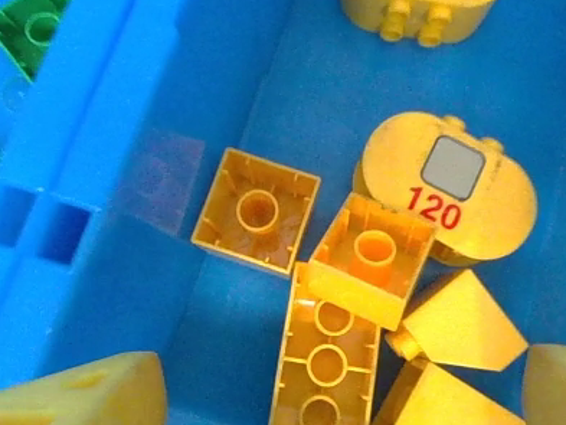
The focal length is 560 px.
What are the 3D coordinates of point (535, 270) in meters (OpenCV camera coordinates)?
(0.099, 0.023, 0.214)

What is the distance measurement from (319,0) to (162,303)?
140 millimetres

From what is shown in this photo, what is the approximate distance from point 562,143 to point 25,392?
0.213 meters

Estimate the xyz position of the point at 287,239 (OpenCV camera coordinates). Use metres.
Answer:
(0.002, 0.009, 0.190)

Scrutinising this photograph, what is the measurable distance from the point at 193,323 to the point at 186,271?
0.028 metres

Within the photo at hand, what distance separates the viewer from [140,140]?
11.6 centimetres

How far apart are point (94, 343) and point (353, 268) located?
7.9 centimetres

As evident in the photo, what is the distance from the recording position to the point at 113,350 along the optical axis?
0.472 feet

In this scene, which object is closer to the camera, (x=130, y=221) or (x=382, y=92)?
(x=130, y=221)

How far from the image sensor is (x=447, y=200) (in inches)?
7.31

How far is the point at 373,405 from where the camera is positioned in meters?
0.199

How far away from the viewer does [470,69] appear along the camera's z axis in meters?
0.228

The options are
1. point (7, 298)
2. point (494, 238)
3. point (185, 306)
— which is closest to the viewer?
point (7, 298)

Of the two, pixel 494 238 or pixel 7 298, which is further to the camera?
pixel 494 238

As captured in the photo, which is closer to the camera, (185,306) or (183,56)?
(183,56)

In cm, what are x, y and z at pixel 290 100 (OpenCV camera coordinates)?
(0.3, -4.6, 22.7)

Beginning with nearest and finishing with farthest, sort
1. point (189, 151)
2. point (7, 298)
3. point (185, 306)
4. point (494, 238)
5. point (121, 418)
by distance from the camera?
1. point (121, 418)
2. point (7, 298)
3. point (189, 151)
4. point (494, 238)
5. point (185, 306)

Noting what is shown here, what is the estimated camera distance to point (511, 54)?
0.751 feet

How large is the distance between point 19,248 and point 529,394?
3.69 inches

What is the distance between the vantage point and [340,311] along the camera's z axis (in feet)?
0.624

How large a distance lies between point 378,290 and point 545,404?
3.23 inches

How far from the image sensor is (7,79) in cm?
23.0

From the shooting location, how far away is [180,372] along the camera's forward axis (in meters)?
0.210
